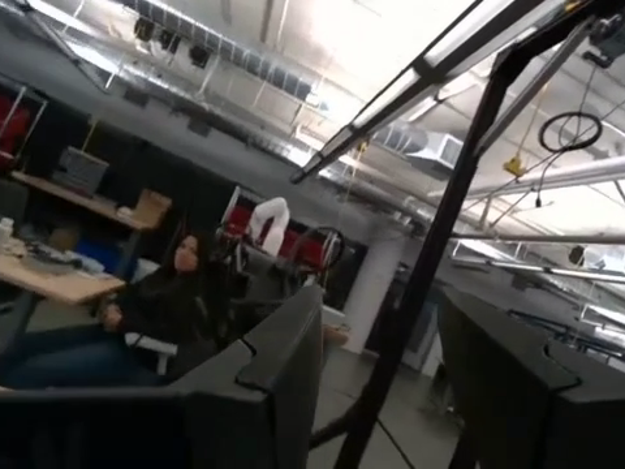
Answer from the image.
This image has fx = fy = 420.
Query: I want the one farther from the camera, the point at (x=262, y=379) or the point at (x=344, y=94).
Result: The point at (x=344, y=94).
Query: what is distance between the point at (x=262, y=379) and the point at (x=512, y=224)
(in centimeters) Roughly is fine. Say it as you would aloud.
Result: Four hundred eighty-five centimetres.
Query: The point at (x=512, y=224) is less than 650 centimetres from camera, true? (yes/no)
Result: Yes.
